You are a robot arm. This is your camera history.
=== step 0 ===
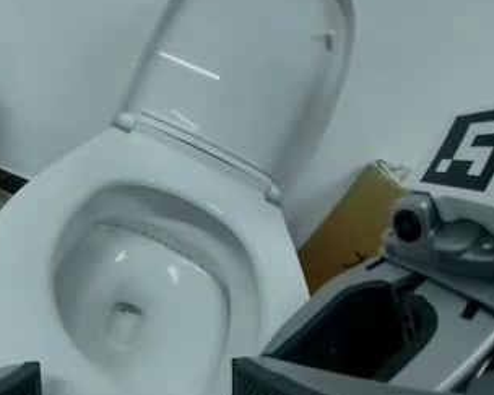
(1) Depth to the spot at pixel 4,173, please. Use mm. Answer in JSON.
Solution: {"estimate_mm": 606}
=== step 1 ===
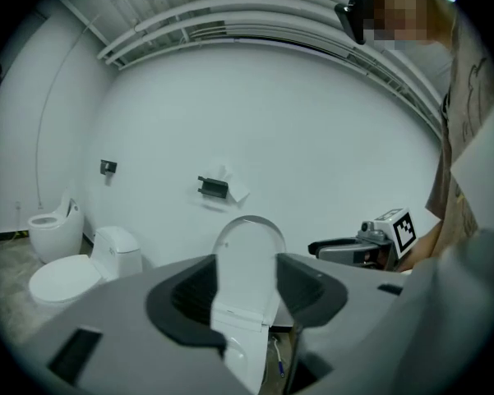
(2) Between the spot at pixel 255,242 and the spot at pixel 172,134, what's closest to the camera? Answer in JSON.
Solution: {"estimate": "spot at pixel 255,242"}
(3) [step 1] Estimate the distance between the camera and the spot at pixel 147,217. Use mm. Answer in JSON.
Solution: {"estimate_mm": 807}
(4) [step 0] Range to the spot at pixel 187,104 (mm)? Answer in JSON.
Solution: {"estimate_mm": 501}
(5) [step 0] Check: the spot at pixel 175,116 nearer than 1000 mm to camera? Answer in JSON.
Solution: {"estimate": true}
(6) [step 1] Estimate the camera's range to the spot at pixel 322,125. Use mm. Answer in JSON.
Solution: {"estimate_mm": 748}
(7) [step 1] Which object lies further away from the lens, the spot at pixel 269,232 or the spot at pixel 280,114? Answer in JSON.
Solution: {"estimate": "spot at pixel 280,114"}
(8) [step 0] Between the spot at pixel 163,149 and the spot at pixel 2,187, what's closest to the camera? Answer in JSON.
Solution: {"estimate": "spot at pixel 163,149"}
